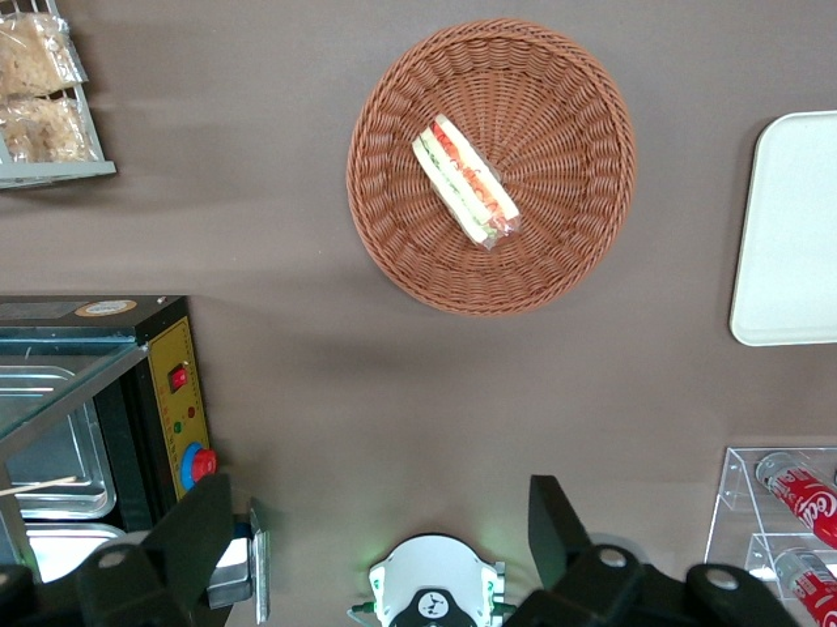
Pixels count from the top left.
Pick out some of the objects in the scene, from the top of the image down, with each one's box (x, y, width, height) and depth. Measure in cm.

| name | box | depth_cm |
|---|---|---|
| white wire rack | [0, 0, 116, 189] | 54.4 |
| bagged bread | [0, 13, 86, 85] | 50.8 |
| brown wicker basket | [347, 20, 287, 296] | 53.7 |
| bagged bread | [0, 98, 99, 64] | 52.5 |
| white tray | [730, 111, 107, 235] | 59.9 |
| wrapped sandwich | [412, 115, 109, 134] | 47.8 |
| metal tray | [0, 366, 116, 154] | 53.5 |
| clear plastic container | [705, 447, 132, 180] | 71.6 |
| red soda bottle | [756, 452, 81, 97] | 59.1 |
| metal tray | [26, 522, 98, 61] | 56.6 |

